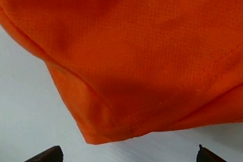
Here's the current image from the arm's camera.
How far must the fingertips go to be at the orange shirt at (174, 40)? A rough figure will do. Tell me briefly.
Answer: My estimate: 0.06 meters.
